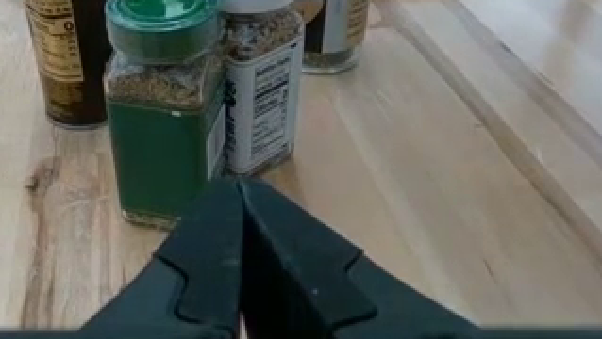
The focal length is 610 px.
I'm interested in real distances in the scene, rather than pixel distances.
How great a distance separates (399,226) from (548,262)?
0.061 m

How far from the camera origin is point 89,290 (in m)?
0.252

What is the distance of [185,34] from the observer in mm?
220

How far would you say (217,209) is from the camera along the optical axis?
91mm

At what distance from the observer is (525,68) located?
0.410 metres

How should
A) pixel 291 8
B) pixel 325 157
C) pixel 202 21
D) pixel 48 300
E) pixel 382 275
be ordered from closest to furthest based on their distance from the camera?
1. pixel 382 275
2. pixel 202 21
3. pixel 48 300
4. pixel 291 8
5. pixel 325 157

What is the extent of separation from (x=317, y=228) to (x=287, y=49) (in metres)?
0.197

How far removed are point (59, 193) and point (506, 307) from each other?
204 mm

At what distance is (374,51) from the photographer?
16.31 inches

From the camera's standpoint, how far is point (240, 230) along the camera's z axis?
84 millimetres

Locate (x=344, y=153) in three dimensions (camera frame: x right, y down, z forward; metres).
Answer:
(0.021, -0.009, 0.334)

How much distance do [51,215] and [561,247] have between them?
229 millimetres

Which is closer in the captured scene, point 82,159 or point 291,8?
point 291,8

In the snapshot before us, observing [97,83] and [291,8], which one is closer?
[291,8]

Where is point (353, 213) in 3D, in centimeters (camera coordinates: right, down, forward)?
(2.3, 2.0, 30.1)

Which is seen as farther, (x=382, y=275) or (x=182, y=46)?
(x=182, y=46)

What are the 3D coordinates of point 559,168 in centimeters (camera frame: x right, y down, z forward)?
(12.6, -0.2, 33.8)

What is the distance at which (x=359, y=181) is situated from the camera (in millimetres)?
318

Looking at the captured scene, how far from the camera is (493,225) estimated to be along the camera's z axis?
305mm

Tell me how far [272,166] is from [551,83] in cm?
19.0

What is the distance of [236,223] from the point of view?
8.7cm

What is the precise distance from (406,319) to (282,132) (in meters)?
0.243

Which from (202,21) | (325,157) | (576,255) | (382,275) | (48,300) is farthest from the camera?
(325,157)
